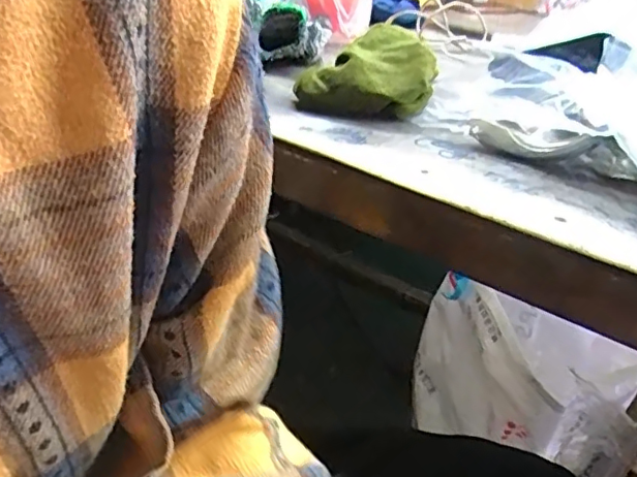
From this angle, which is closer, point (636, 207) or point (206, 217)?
point (206, 217)

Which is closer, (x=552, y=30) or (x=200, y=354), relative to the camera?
(x=200, y=354)

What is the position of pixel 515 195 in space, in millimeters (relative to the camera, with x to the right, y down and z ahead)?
(143, -31, 422)

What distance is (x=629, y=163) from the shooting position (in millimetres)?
445

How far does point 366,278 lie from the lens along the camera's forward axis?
1234mm

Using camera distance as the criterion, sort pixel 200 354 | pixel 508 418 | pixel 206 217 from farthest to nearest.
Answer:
pixel 508 418 → pixel 200 354 → pixel 206 217

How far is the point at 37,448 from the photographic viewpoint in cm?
26.1

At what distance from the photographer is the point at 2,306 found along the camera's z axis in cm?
22.3

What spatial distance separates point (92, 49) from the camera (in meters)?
0.200

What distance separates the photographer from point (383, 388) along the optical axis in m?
1.531

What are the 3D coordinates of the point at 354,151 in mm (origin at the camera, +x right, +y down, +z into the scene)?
(28, -70, 464)

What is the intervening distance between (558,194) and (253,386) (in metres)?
0.257

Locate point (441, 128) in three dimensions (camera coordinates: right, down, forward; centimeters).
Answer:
(10.8, -9.7, 51.7)

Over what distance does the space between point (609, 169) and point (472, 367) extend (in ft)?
1.469

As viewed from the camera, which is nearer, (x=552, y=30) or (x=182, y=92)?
(x=182, y=92)

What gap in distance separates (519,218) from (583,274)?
5.5cm

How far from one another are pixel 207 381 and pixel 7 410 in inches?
5.25

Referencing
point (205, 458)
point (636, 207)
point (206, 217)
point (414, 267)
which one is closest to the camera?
point (206, 217)

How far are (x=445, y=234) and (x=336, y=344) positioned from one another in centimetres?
121.3

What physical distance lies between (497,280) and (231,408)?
0.655 feet

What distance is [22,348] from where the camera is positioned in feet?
0.776

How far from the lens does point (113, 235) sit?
0.734ft

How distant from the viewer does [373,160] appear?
1.489ft
